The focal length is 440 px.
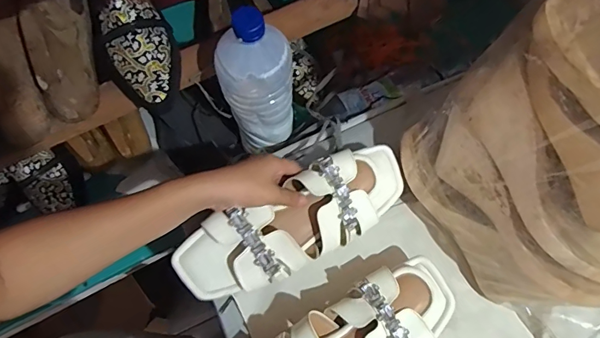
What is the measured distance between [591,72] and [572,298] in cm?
20.6

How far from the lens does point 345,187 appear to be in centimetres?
48.0

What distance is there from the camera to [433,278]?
467 millimetres

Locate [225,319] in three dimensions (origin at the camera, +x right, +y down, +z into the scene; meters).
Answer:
(-0.084, 0.170, 0.497)

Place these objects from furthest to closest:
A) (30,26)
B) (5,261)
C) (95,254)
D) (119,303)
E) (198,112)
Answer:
1. (119,303)
2. (198,112)
3. (30,26)
4. (95,254)
5. (5,261)

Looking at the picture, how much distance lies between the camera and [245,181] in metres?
0.442

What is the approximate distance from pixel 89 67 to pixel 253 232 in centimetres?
27.8

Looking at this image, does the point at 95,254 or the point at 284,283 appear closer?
the point at 95,254

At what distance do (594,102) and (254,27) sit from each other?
11.53 inches

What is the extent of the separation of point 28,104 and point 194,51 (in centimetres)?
19.2

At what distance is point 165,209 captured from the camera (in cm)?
41.4

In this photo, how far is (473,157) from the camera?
17.87 inches

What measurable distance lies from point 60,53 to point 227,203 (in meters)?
0.251

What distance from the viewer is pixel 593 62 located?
1.069ft

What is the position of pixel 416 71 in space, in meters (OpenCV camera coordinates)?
(0.183, -0.153, 0.689)

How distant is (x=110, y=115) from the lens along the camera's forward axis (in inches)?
20.71

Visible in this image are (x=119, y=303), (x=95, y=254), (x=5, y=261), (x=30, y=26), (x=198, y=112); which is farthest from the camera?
(x=119, y=303)

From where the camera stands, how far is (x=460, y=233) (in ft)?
1.605

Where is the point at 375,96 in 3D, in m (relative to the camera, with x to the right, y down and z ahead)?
(0.113, -0.108, 0.654)

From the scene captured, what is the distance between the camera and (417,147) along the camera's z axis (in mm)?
495

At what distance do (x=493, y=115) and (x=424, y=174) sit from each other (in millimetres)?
101

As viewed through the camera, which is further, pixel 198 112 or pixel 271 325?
pixel 198 112

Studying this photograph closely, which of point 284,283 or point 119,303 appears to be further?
point 119,303
